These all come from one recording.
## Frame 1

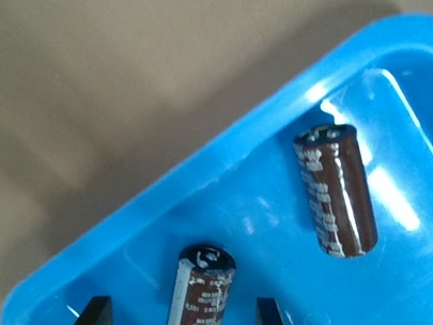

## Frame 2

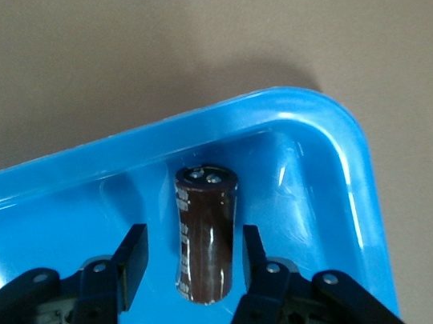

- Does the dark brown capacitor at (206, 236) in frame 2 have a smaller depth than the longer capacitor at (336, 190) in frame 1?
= yes
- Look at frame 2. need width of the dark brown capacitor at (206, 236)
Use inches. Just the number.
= 0.9
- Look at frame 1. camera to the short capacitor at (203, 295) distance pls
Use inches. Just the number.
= 8.2
